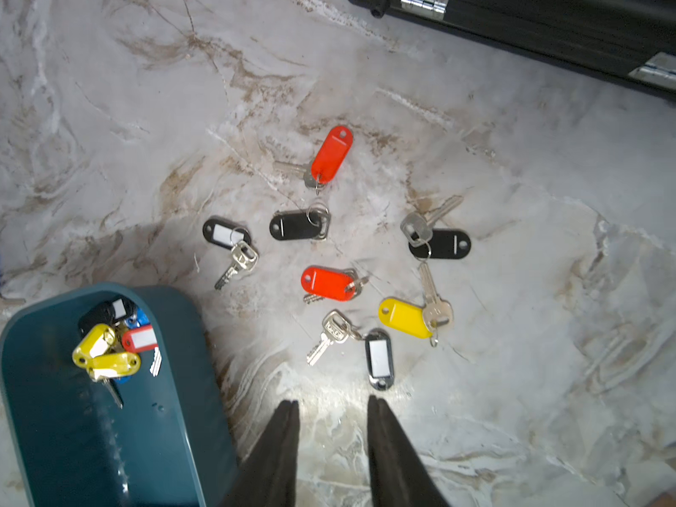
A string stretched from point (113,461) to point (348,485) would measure 0.24 m.
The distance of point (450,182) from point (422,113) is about 0.06 m.
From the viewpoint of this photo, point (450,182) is 0.23 m away.
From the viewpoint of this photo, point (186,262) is 0.27 m away.
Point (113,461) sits 0.29 m from the camera.
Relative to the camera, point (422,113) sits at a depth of 0.23 m.
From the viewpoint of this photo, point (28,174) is 0.30 m away.
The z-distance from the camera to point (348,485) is 0.26 m.
